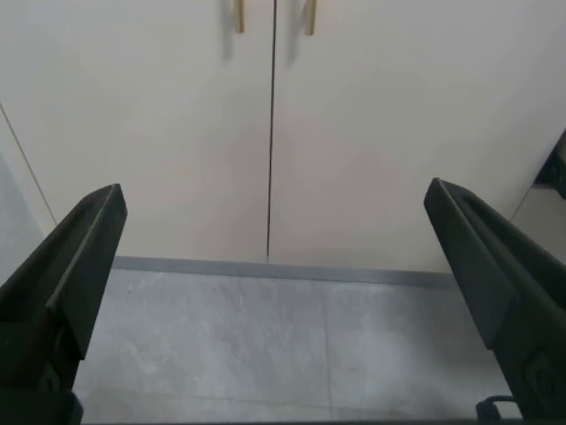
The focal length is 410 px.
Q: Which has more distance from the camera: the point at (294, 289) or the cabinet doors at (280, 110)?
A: point at (294, 289)
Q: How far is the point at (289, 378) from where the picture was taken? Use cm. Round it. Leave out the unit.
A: 79
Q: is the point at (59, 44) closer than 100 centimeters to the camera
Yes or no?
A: Yes
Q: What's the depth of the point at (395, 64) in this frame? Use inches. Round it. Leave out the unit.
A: 21
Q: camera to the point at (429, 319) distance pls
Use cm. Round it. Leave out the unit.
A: 89
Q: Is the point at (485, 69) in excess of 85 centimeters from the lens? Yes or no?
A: No
